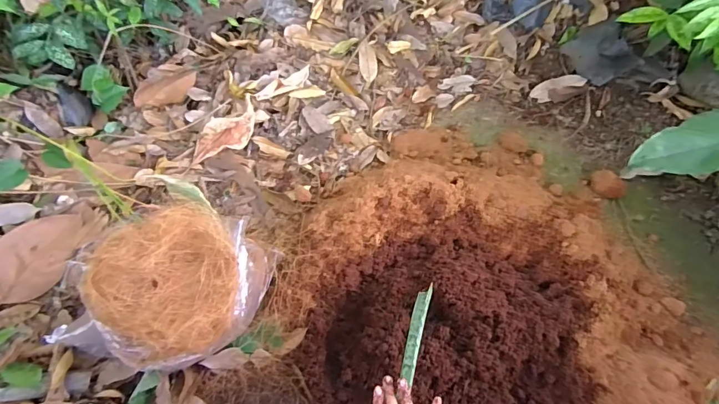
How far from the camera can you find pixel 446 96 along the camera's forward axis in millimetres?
1083

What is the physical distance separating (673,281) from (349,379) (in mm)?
646

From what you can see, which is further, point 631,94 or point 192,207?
point 631,94

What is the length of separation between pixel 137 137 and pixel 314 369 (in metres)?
0.65

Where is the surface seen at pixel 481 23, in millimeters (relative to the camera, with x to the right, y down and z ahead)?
(324, -472, 1144)

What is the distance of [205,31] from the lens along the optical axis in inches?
46.50

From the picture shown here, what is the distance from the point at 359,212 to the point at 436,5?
0.69 metres

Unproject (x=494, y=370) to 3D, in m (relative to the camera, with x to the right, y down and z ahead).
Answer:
(0.222, 0.278, 0.712)

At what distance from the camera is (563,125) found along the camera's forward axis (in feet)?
3.32

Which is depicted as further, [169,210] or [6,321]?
[6,321]

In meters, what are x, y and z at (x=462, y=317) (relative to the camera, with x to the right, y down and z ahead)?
(0.178, 0.198, 0.744)

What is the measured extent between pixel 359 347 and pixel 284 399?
6.33 inches

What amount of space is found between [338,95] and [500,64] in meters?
0.42

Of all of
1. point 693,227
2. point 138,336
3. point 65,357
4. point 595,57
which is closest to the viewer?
point 138,336

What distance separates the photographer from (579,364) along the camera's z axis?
72.3 centimetres

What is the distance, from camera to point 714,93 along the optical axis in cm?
94.3

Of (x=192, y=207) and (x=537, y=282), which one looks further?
(x=537, y=282)

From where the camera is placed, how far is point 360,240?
0.83m

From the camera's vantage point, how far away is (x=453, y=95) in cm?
108.3

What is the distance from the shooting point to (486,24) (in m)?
1.14

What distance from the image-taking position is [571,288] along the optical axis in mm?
777

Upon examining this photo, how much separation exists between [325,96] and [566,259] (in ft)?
2.19

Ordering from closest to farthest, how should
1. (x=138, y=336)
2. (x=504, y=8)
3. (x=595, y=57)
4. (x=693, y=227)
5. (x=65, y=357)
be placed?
(x=138, y=336) < (x=65, y=357) < (x=693, y=227) < (x=595, y=57) < (x=504, y=8)
